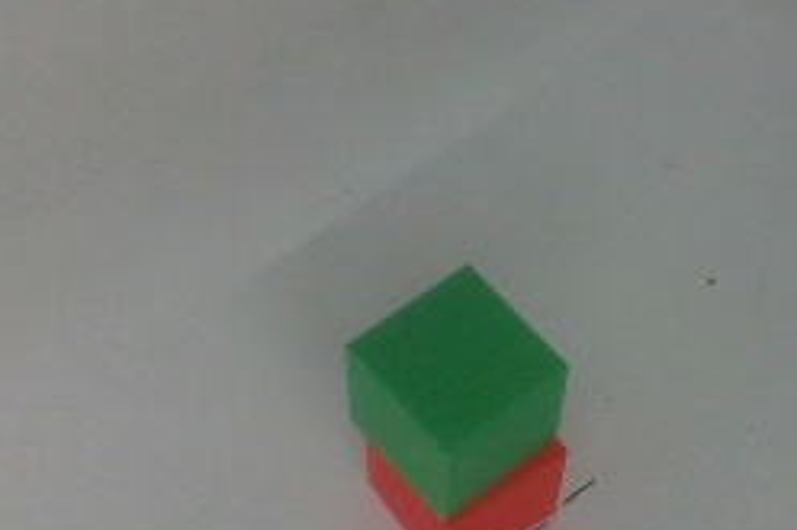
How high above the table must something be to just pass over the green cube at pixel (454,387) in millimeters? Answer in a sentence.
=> Measured up from the table, the highest point of the green cube at pixel (454,387) is at 124 mm.
